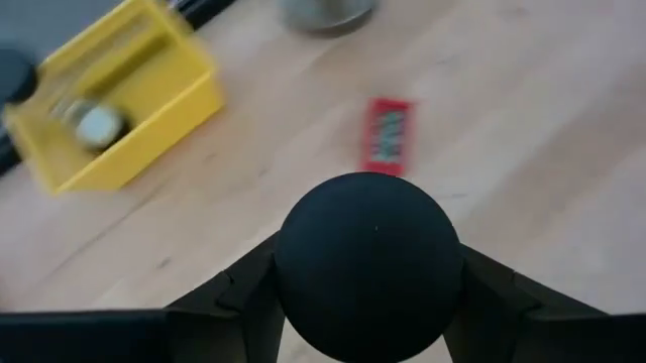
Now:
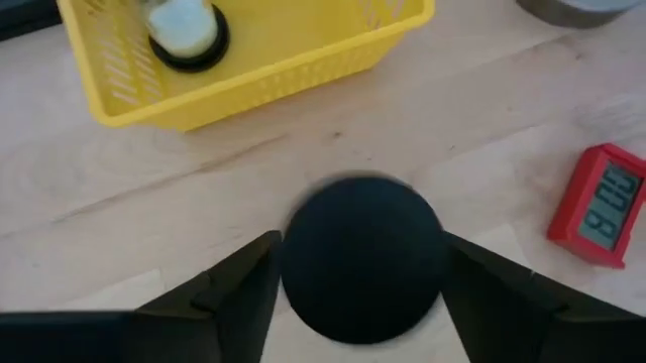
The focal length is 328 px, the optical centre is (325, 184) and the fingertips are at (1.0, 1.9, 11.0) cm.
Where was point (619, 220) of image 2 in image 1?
[401, 141]
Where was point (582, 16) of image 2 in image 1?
[346, 26]
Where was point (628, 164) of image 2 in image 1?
[394, 106]
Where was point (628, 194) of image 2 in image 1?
[401, 122]
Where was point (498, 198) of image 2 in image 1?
[325, 157]
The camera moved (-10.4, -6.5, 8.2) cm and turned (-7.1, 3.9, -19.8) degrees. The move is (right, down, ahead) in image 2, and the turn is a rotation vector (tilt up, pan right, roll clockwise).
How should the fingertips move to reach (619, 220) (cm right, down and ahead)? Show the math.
Same point in image 1: (401, 141)
Lens distortion: small
Without the rotation = (401, 141) rotated by (7.1, -3.9, 19.8) degrees = (396, 125)
Parallax in x = 396 - 619 = -223 px
Pixels from centre = 396 - 325 = 71 px
Depth = (focal length * move right - pixels from centre * move ahead) / parallax = (328 * (-10.4) - 71 * 8.2) / (-223) = (-3411.2 - 582.2) / (-223) = -3993.4 / (-223) = 17.9 cm
Right of the camera: about 16.3 cm
Down from the camera: about 2.0 cm
Offset = (right, down, depth) - fingertips = (16.3, 2.0, 17.9) - (1.0, 1.9, 11.0) = (15.3, 0.1, 6.9) cm
Is that point where the fingertips would close? no
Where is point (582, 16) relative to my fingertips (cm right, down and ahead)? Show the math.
Same point in image 1: (346, 26)
Lens distortion: small
Without the rotation = (346, 26) rotated by (7.1, -3.9, 19.8) degrees = (387, -11)
Parallax in x = 387 - 582 = -195 px
Pixels from centre = 387 - 325 = 62 px
Depth = (focal length * move right - pixels from centre * move ahead) / parallax = (328 * (-10.4) - 62 * 8.2) / (-195) = (-3411.2 - 508.4) / (-195) = -3919.6 / (-195) = 20.1 cm
Right of the camera: about 16.0 cm
Down from the camera: about -10.5 cm
Offset = (right, down, depth) - fingertips = (16.0, -10.5, 20.1) - (1.0, 1.9, 11.0) = (15.0, -12.4, 9.1) cm
Is that point where the fingertips would close? no
